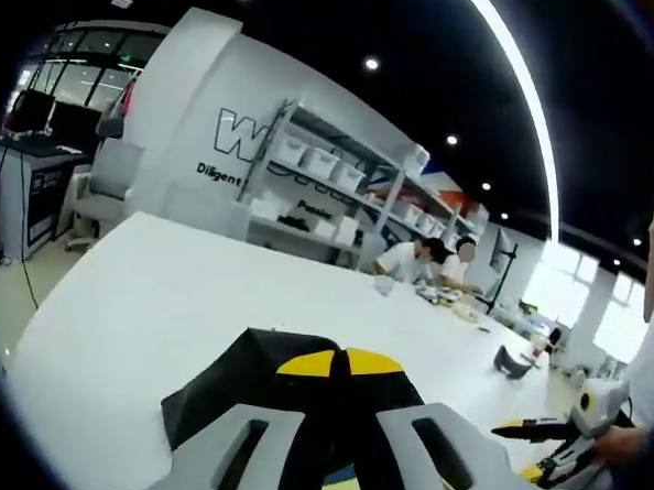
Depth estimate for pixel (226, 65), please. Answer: 71.9 inches.
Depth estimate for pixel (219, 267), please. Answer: 25.3 inches.
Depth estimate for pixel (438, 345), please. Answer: 27.3 inches.
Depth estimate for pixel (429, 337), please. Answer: 29.4 inches.
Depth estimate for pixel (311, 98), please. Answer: 96.4 inches.
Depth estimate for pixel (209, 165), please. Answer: 86.0 inches.
